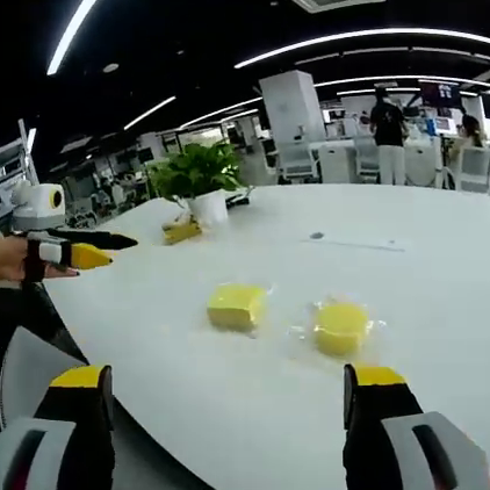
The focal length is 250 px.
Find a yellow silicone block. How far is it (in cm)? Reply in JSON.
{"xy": [237, 304], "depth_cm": 41.2}
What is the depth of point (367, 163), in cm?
256.7
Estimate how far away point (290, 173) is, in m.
3.271
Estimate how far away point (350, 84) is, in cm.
415.4
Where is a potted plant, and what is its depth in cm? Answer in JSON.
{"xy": [195, 177], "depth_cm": 77.4}
